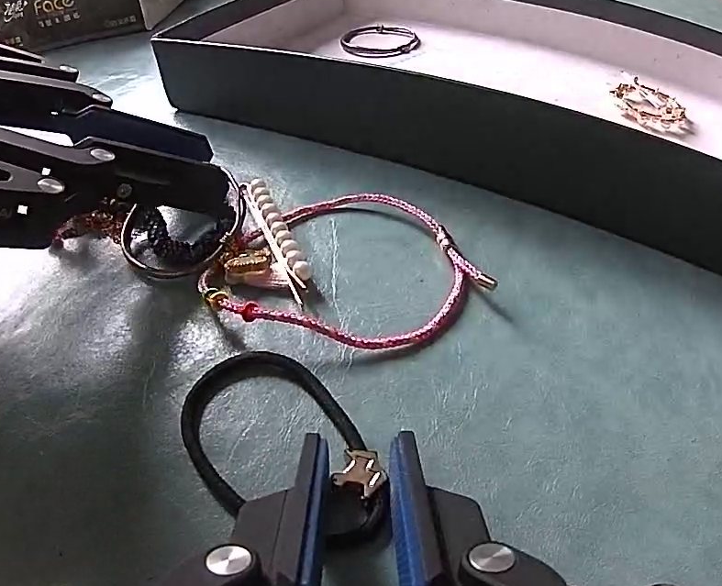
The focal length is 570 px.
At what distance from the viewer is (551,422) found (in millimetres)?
136

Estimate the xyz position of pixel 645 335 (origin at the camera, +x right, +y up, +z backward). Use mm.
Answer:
(85, -12, -154)

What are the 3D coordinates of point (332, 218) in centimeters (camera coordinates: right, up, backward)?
(-1.0, 2.6, -19.9)

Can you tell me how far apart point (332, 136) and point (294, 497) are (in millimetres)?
171

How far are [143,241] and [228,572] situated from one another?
0.497 ft

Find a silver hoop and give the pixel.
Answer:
(380, 38)

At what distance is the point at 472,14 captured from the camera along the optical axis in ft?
1.056

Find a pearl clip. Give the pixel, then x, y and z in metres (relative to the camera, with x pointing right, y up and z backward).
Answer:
(281, 245), at (-0.025, 0.015, -0.178)

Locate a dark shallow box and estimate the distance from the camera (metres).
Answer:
[637,229], 0.180 metres

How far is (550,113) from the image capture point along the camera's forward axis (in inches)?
6.68

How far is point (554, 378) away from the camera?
14.6 cm

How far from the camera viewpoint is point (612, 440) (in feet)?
0.428

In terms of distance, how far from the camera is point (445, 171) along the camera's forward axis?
212mm

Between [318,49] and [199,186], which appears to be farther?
[318,49]

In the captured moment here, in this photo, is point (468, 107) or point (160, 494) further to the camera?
point (468, 107)

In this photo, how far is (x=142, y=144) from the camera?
18.8 centimetres

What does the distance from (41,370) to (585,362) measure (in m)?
0.163

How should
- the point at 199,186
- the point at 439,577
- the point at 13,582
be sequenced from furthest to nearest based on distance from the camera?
the point at 199,186 → the point at 13,582 → the point at 439,577

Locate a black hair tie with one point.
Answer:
[261, 440]

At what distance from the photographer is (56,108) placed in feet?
0.590

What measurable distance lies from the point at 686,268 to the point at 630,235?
0.077 feet

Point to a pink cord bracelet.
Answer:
[389,275]
